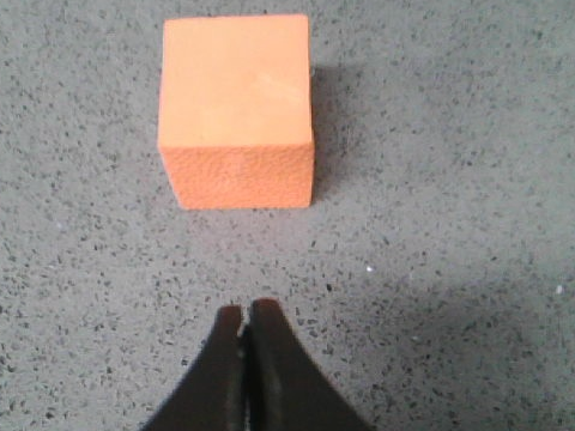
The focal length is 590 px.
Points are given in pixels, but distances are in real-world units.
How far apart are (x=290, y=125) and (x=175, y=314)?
97mm

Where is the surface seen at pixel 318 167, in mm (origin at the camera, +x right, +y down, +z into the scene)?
(15, -23, 283)

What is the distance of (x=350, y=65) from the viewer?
30.7 centimetres

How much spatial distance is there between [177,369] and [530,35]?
0.243 meters

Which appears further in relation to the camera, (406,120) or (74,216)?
(406,120)

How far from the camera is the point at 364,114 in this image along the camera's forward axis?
0.295 metres

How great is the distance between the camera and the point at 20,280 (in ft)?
0.843

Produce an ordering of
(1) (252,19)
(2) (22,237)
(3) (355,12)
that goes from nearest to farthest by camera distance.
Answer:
(1) (252,19), (2) (22,237), (3) (355,12)

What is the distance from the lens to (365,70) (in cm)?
30.6

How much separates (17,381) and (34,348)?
0.014 metres

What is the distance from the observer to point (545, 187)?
280mm

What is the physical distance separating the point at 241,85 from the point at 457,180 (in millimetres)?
116

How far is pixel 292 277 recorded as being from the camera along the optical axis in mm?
261

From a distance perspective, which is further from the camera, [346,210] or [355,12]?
[355,12]

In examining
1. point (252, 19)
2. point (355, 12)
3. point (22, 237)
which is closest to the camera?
point (252, 19)

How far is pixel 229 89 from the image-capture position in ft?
0.742

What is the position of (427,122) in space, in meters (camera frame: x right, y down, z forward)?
(0.068, -0.046, 0.293)

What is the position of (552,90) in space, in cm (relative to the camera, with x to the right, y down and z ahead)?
(13.1, -6.2, 30.2)

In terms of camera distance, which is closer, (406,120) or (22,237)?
(22,237)

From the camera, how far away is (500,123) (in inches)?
11.56

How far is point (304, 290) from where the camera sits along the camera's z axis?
25.8 centimetres

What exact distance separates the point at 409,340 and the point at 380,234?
0.156 feet

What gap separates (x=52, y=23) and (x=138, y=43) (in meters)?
0.052
